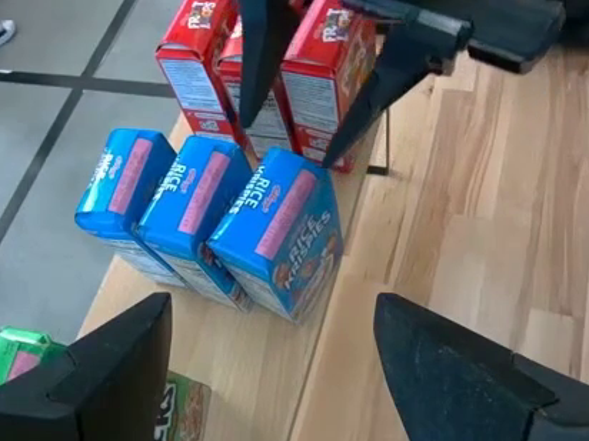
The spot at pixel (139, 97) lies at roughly 195.0 cm from the camera.
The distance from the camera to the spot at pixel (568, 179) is 52.4 cm.
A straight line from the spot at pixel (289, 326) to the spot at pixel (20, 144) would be 207.4 cm long.
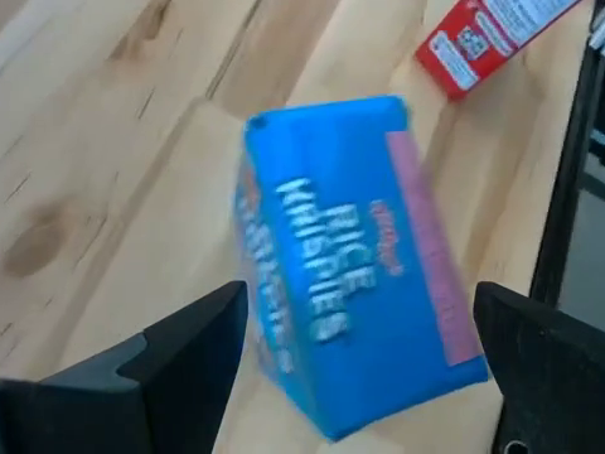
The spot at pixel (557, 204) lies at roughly 26.6 cm from the camera.
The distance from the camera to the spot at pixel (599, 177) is 146.4 cm.
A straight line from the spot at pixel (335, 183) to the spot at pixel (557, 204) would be 24.3 cm long.
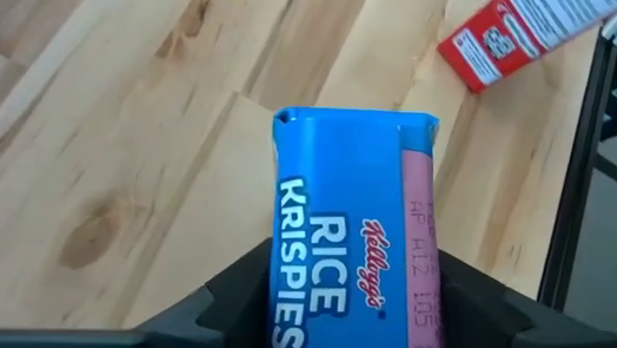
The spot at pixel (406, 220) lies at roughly 8.0 cm from the camera.
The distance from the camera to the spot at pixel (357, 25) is 24.7 cm.
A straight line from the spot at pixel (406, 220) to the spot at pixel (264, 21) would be 18.5 cm long.
